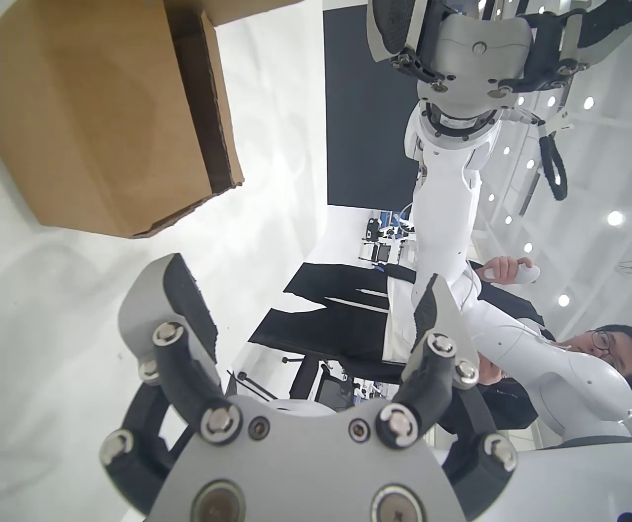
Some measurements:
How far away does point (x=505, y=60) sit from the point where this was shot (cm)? It's about 12.8cm away.
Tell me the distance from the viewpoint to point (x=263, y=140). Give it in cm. Maybe 30.0cm.
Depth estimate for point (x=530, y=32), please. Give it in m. Depth: 0.118m.
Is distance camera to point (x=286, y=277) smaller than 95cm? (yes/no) Yes
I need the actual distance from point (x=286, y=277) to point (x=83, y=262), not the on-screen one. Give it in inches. It comes to 12.2in.
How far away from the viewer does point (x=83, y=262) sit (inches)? Looks like 5.6in.
